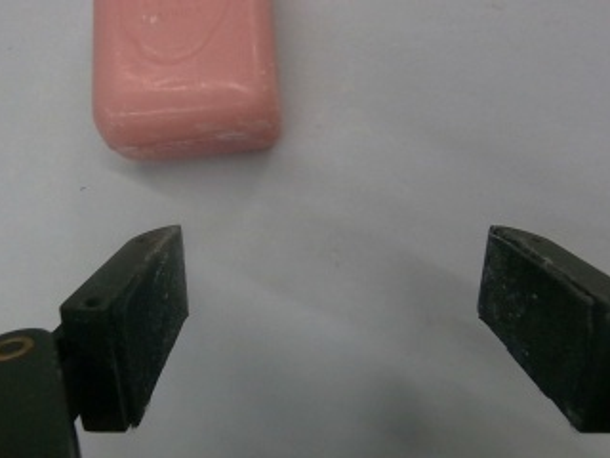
From where this photo was taken, how far away is the spot at x=113, y=388, in mm? Leave out the unit.
66

Point to the soap.
x=183, y=75

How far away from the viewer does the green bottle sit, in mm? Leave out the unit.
no green bottle in this image

